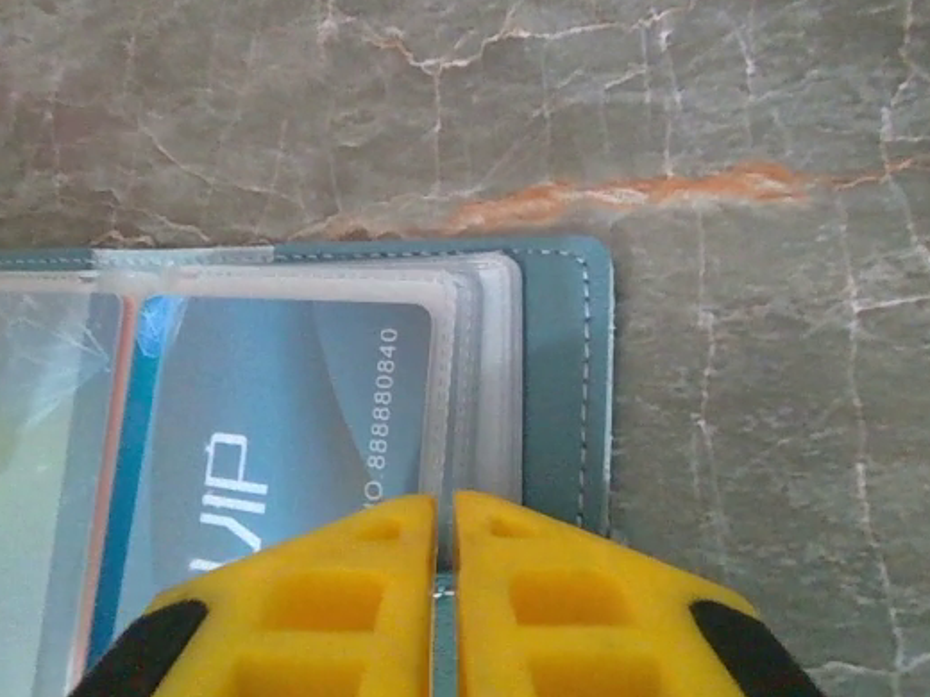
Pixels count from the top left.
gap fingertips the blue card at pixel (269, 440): 3.3 cm
